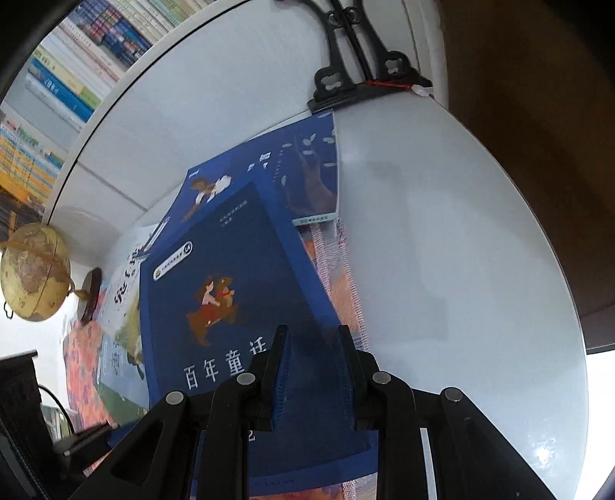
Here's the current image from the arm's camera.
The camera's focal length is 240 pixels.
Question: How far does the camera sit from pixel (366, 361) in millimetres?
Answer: 88

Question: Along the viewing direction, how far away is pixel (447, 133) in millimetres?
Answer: 159

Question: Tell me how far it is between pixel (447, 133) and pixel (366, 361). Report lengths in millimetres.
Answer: 201

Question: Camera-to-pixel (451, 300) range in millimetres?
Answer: 118

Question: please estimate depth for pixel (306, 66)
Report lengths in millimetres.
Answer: 205

